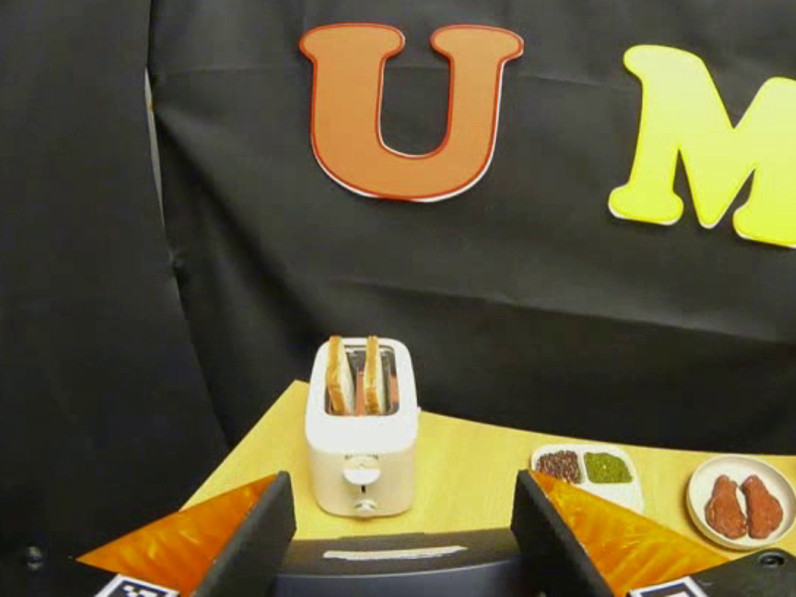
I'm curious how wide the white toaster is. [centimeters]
11.1

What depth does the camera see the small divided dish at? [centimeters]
55.6

